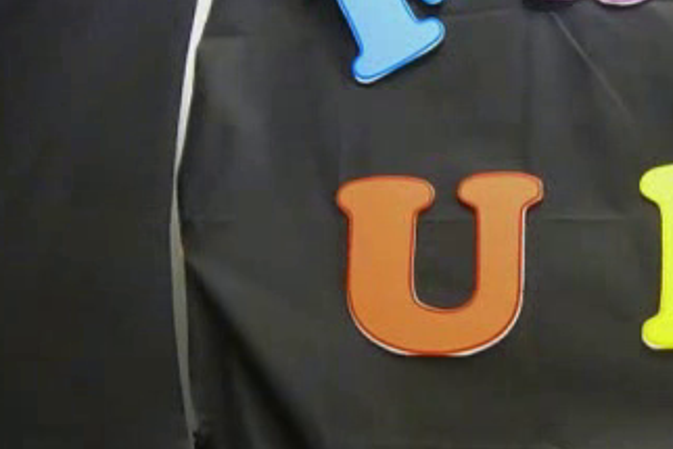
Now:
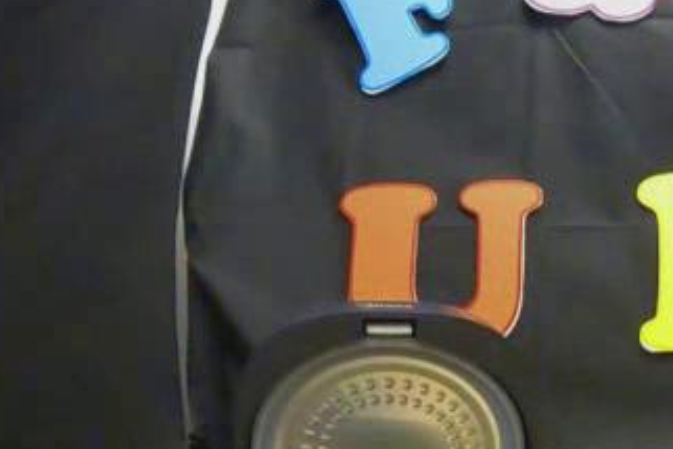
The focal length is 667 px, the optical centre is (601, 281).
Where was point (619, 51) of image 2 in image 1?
[621, 35]
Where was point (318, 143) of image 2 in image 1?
[312, 134]
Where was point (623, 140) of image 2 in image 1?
[626, 130]
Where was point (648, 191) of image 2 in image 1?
[652, 182]
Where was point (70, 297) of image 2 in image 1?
[67, 304]
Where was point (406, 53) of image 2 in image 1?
[400, 40]
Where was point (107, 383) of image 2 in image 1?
[110, 387]
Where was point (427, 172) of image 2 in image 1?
[424, 164]
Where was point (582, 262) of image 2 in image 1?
[583, 256]
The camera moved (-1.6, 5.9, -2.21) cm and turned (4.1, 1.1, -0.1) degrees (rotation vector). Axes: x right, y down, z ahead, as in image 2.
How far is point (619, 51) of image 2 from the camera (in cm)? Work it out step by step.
Match in image 1: (621, 35)
Lens distortion: too large to triangulate
Estimated depth ≈ 96.6 cm
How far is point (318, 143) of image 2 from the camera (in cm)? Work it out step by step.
Match in image 1: (312, 134)
Lens distortion: too large to triangulate
Estimated depth ≈ 96.1 cm
